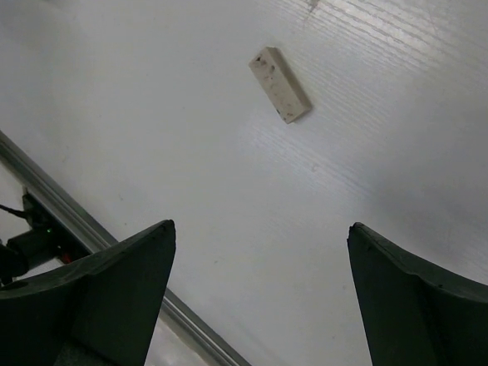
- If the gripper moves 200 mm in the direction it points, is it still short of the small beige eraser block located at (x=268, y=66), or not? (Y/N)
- N
